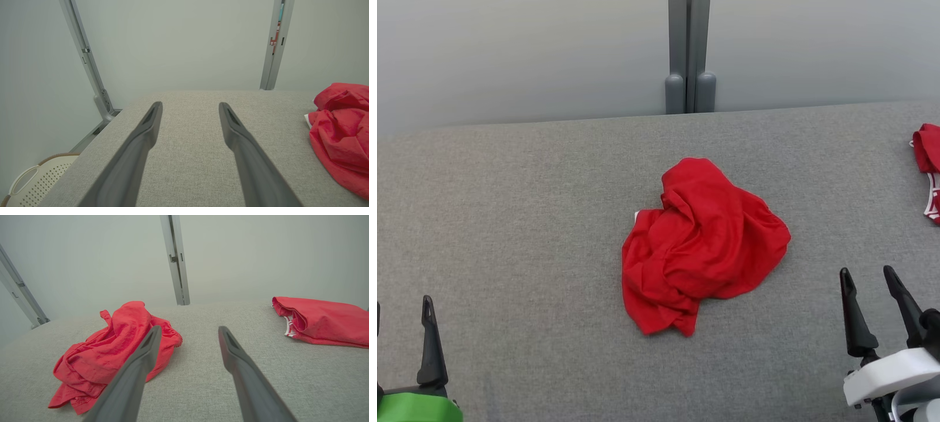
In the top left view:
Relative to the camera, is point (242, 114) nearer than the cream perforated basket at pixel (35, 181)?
Yes.
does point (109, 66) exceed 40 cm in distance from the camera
Yes.
